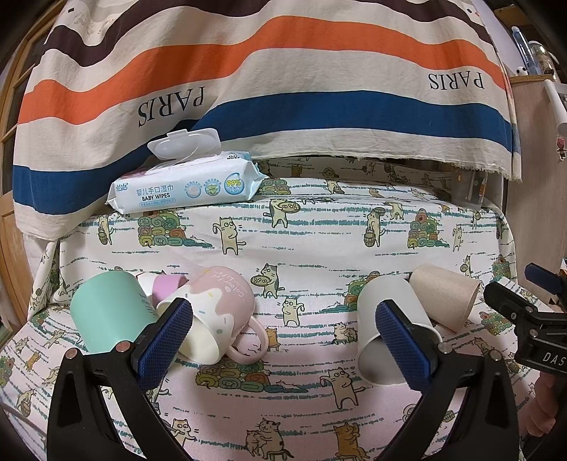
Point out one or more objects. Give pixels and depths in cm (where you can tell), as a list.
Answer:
- mint cup (106, 316): 12.5 cm
- striped cloth (284, 89): 27.3 cm
- pink mug (220, 316): 18.6 cm
- white mug (375, 298)
- beige cup (443, 298): 22.7 cm

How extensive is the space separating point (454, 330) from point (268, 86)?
0.437 meters

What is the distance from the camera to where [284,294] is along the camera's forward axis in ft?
1.000

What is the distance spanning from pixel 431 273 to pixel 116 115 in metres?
0.470

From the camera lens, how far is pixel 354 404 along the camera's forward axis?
14.7 cm

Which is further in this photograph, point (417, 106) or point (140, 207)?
point (417, 106)

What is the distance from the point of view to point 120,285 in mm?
152

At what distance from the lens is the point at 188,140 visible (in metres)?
0.257

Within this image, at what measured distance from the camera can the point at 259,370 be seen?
0.195m

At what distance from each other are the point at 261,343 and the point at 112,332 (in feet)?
0.522

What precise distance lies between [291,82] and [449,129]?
0.294m

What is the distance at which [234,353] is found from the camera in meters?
0.191

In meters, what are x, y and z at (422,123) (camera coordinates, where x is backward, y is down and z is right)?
(-0.287, -0.199, 0.247)

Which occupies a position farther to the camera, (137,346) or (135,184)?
(135,184)

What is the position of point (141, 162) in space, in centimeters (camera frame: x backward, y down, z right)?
(-27.3, -11.4, -21.8)

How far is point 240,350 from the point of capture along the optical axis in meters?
0.221

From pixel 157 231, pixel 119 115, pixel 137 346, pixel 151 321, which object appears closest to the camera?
pixel 137 346

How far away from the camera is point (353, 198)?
0.318 m
